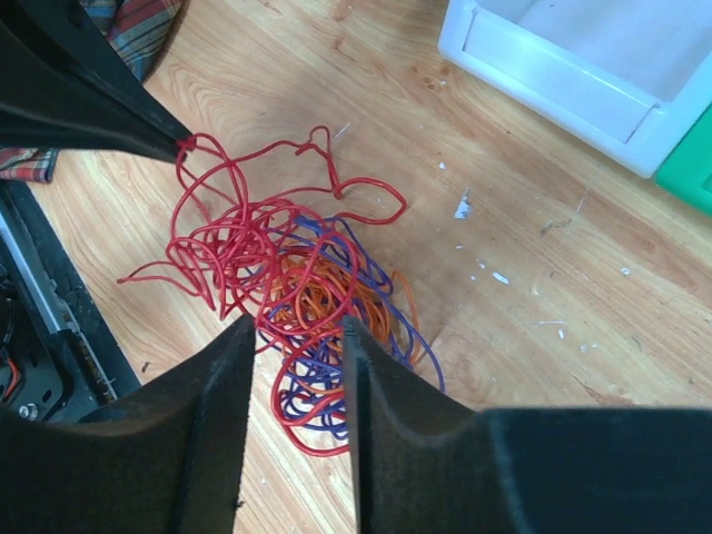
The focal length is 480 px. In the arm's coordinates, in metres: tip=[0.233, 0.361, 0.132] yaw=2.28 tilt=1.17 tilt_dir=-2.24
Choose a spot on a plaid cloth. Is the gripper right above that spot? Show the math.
Plaid cloth: pixel (135, 21)
Going straight down, the gripper lands at: (402, 353)
Offset right in the image ≈ -0.190 m
Offset up in the image ≈ 0.255 m
Image right, in the arm's axes = (cos(yaw), sin(yaw)) = (cos(2.28), sin(2.28)) = (-0.651, 0.759)
Image up, in the arm's axes = (-sin(yaw), cos(yaw)) = (-0.759, -0.651)
Move = offset right * image right + offset up * image up = -0.190 * (-0.651, 0.759) + 0.255 * (-0.759, -0.651) = (-0.070, -0.310) m
Target = tip + move = (0.233, 0.361) + (-0.070, -0.310) = (0.163, 0.051) m
Length of the move = sqrt((-0.070)^2 + (-0.310)^2) = 0.318 m
Lined up (within 0.02 m)? 0.318 >= 0.02, so no
